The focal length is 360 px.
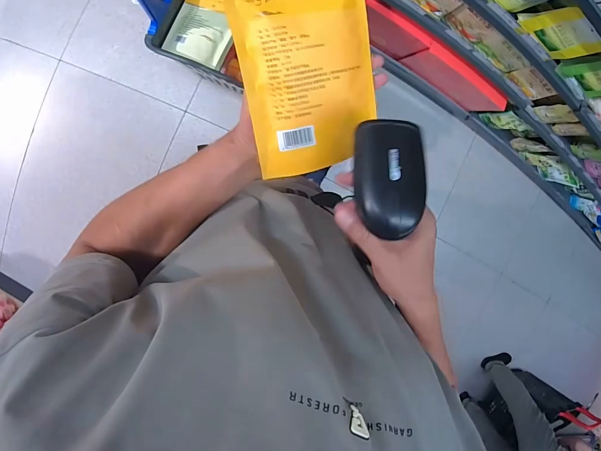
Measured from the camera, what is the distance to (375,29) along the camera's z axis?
1.100 m

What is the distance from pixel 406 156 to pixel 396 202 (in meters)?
0.039

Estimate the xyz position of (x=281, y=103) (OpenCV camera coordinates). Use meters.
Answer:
(-0.016, -0.113, 0.323)

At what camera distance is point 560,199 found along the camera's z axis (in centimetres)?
162.1

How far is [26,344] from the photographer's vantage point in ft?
0.513

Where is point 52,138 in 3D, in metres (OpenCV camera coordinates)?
(-0.965, -0.339, 1.153)

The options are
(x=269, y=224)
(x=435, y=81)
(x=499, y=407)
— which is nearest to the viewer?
(x=269, y=224)

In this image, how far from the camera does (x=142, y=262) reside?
0.380m

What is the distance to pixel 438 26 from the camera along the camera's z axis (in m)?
0.924

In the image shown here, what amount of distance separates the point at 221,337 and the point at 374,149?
0.190 m

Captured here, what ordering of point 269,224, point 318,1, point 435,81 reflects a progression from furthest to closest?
1. point 435,81
2. point 269,224
3. point 318,1

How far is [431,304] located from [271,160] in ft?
0.710

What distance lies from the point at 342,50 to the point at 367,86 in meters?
0.051

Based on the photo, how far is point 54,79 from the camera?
1102 mm

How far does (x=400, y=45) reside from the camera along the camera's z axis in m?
1.140

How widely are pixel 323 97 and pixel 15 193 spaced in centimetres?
147.7

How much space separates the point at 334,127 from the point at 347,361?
0.221 m

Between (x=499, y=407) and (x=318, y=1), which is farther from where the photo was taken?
(x=499, y=407)

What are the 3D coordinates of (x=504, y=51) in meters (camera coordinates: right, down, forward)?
(0.632, -0.509, 0.878)

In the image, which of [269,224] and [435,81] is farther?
[435,81]

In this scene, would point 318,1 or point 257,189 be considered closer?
point 318,1

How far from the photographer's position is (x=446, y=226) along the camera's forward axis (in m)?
1.573

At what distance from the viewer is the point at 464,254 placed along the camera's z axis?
1647 mm
